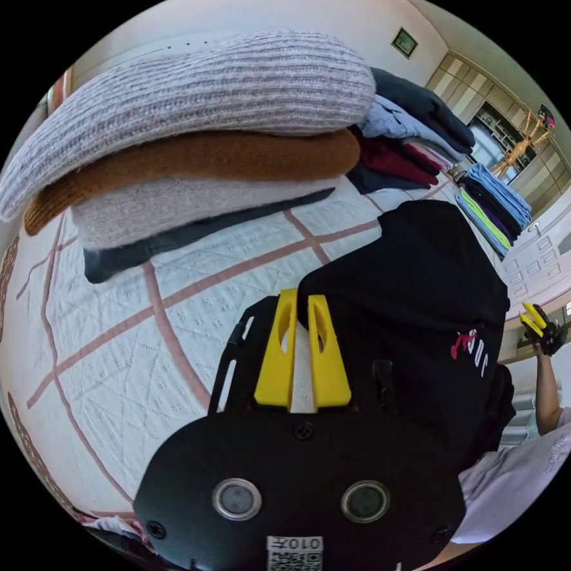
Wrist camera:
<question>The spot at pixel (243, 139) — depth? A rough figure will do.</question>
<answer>6 inches from the camera.</answer>
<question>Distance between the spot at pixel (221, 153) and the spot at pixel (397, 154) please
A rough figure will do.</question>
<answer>About 19 inches, straight-line.</answer>
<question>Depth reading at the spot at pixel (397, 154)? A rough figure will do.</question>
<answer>It's 14 inches away.</answer>
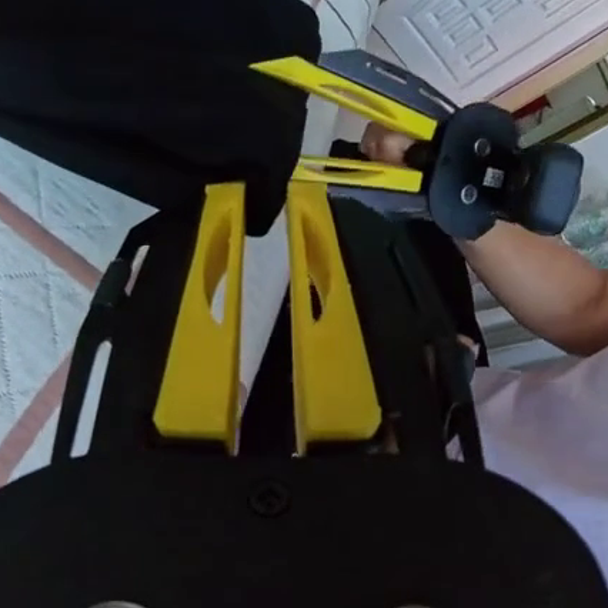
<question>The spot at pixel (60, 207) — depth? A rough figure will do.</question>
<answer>9 inches from the camera.</answer>
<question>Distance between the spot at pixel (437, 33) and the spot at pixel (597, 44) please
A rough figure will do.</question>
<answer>About 46 inches, straight-line.</answer>
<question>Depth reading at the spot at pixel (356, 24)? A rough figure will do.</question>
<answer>It's 26 inches away.</answer>
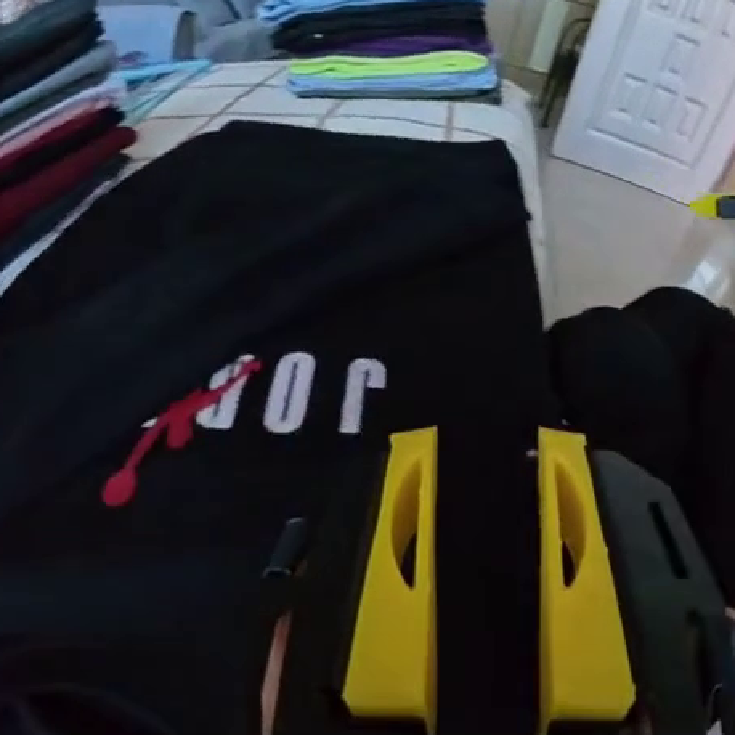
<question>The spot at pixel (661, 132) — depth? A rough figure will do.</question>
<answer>82 inches from the camera.</answer>
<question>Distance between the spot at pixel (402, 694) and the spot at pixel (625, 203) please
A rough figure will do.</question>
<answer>About 106 inches, straight-line.</answer>
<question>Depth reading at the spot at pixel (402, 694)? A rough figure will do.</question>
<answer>It's 2 inches away.</answer>
